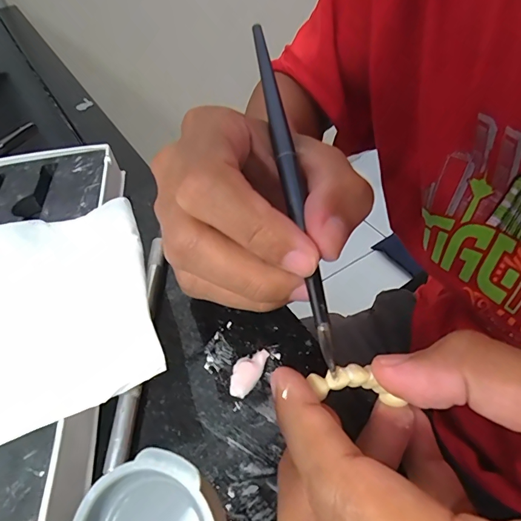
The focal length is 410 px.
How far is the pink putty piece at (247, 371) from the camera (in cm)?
16.9
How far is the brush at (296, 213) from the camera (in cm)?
15.8
